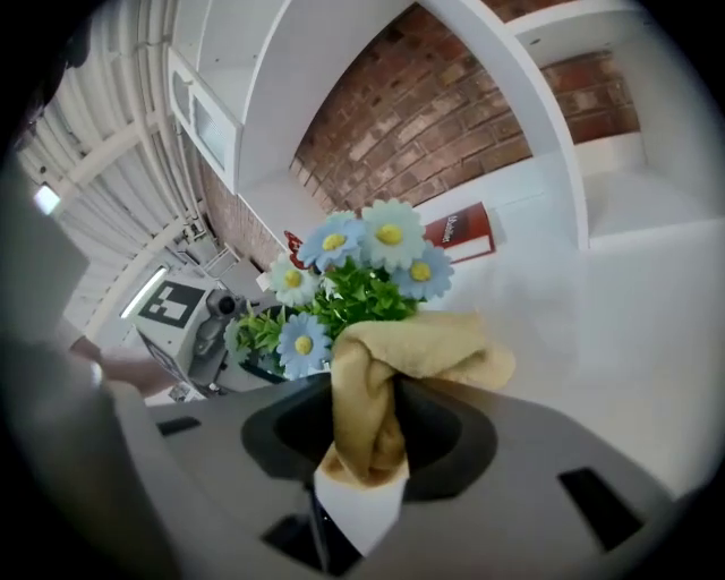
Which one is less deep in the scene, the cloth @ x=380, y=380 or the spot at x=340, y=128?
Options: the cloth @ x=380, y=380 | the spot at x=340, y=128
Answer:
the cloth @ x=380, y=380
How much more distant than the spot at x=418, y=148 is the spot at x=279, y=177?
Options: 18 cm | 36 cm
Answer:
18 cm
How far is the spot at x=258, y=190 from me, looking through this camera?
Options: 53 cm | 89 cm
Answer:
53 cm
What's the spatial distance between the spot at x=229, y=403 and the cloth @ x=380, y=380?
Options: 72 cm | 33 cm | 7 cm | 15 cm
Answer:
7 cm
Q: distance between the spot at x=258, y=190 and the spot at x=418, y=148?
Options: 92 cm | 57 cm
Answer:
57 cm
